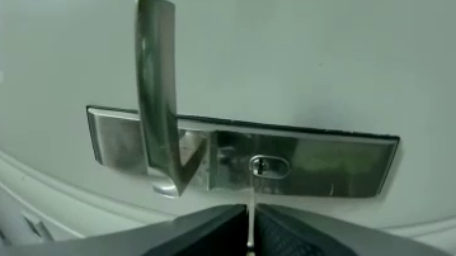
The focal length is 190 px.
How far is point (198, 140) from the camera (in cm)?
16.3
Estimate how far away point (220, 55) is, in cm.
15.5
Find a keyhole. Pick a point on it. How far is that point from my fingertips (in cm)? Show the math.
Where the fingertips would meet: at (240, 201), depth ≈ 10.7 cm
Keyhole: at (268, 166), depth ≈ 16.9 cm
Ahead = object depth − fingertip depth = 16.9 − 10.7 = 6.2 cm
Right of the fingertips ≈ 2.2 cm
Down from the fingertips ≈ -0.2 cm
Distance = √(ahead² + right² + down²) = √(6.2² + 2.2² + (-0.2)²) = 6.6 cm
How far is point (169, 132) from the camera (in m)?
0.117
